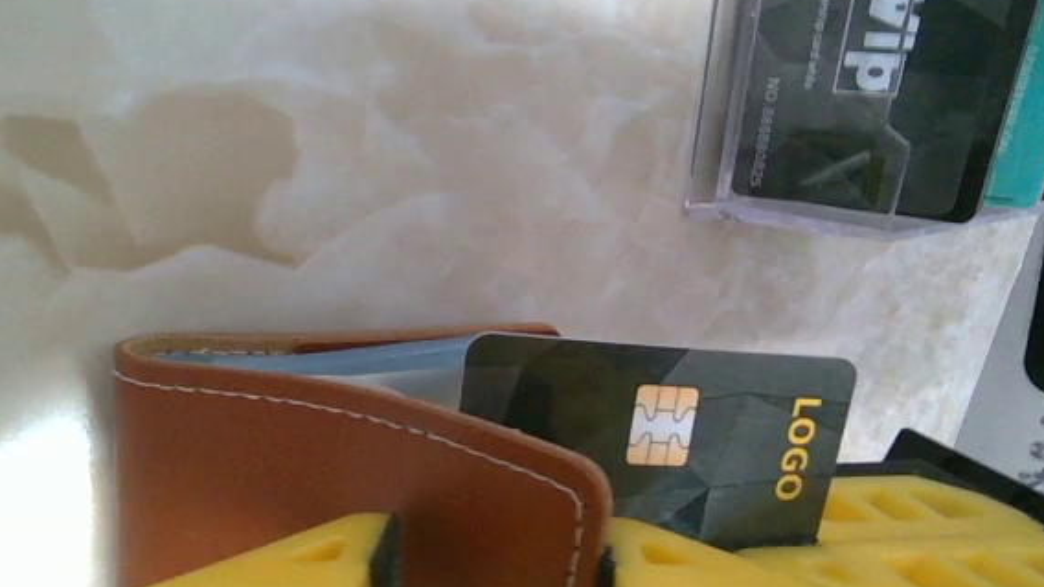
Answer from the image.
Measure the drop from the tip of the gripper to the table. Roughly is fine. 5 cm
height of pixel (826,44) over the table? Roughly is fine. 2 cm
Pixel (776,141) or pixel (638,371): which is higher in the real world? pixel (638,371)
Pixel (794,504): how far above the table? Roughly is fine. 7 cm
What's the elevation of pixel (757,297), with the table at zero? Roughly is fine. 0 cm
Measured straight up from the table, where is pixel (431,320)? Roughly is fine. 0 cm
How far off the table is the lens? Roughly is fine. 11 cm
